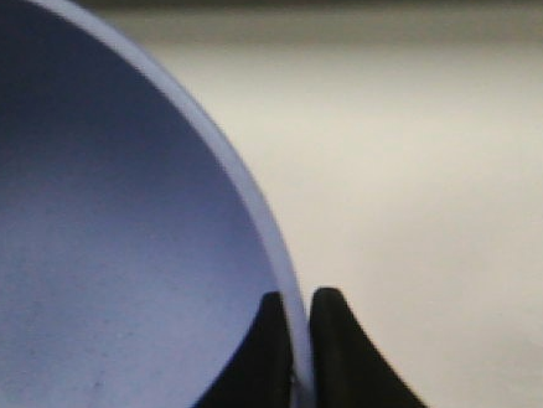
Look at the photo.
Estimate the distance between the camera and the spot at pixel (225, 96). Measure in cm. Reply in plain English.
The photo places the spot at pixel (225, 96) at a depth of 36.4 centimeters.
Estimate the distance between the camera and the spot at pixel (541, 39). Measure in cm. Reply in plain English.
The photo places the spot at pixel (541, 39) at a depth of 29.4 centimeters.
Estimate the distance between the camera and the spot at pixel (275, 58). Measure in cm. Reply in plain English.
The photo places the spot at pixel (275, 58) at a depth of 34.6 centimeters.
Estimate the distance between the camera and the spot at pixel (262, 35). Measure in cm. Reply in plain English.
The photo places the spot at pixel (262, 35) at a depth of 34.3 centimeters.
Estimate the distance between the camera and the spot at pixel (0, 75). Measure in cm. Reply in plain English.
The photo places the spot at pixel (0, 75) at a depth of 13.1 centimeters.
